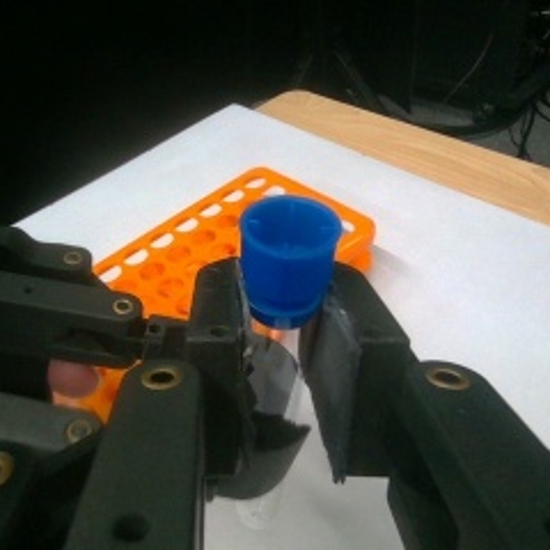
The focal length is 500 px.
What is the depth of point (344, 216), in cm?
34.1
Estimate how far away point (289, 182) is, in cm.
38.1
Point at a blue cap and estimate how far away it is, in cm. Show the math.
Position in the image: (289, 223)
Endpoints: (291, 195), (291, 326)
Apparent size = 326 - 195 = 131 px
True size ≈ 2.0 cm
Distance from the camera = focal length * true size / apparent size = 500 * 2.0 / 131 = 7.6 cm
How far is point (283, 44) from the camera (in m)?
1.507
